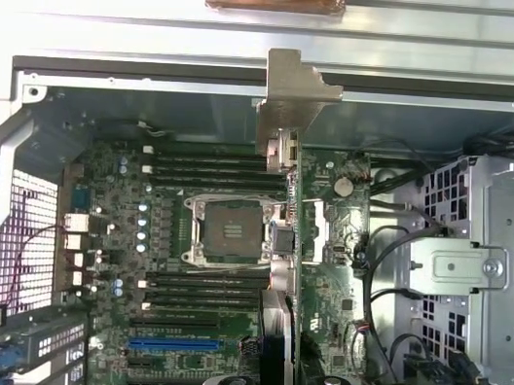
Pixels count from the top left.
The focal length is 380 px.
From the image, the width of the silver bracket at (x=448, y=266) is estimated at 4.7 centimetres.
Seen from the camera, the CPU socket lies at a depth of 39.5 centimetres.
